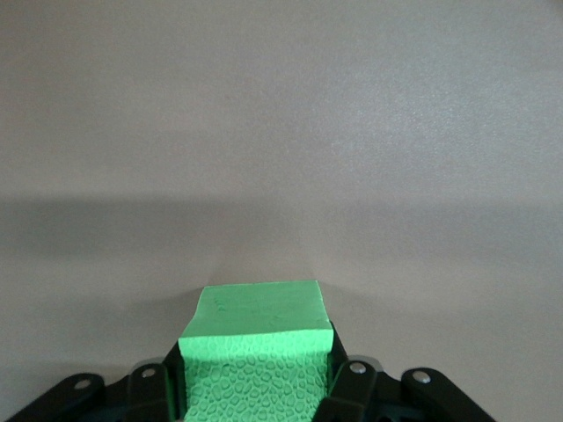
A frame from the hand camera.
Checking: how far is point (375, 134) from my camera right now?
6.8 inches
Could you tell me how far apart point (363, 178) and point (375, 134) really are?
0.9 inches
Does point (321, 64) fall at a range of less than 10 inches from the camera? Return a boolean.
true
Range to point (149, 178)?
6.8 inches
